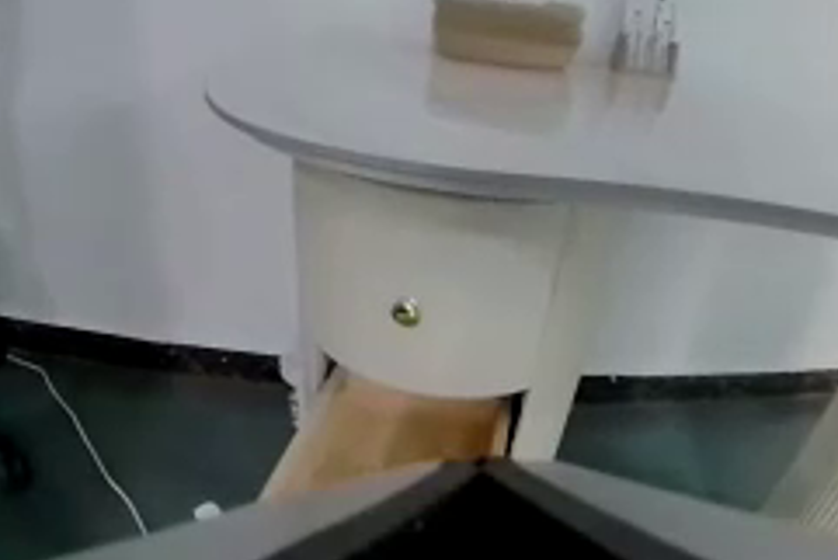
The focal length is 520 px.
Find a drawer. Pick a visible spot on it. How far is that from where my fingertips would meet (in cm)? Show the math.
Where the fingertips would meet: pixel (504, 453), depth ≈ 11.0 cm
Drawer: pixel (422, 290), depth ≈ 44.3 cm
Forward = object depth - fingertip depth = 44.3 - 11.0 = 33.3 cm
Right of the fingertips ≈ -4.7 cm
Down from the fingertips ≈ 1.3 cm
Total distance = √(forward² + right² + down²) = √(33.3² + (-4.7)² + 1.3²) = 33.7 cm
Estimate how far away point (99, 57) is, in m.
0.765
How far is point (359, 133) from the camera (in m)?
0.362
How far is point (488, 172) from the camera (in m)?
0.324
